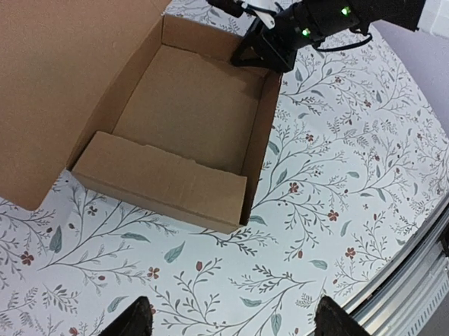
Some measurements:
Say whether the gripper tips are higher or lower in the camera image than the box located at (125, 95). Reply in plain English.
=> The gripper tips are lower in the camera image.
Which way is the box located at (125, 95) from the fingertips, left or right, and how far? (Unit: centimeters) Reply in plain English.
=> Just about 14 cm to the left.
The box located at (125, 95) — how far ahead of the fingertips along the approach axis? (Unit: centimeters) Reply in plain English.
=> 26 cm along the approach axis.
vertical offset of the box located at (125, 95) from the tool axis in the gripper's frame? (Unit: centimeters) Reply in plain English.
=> Should be 6 cm up.
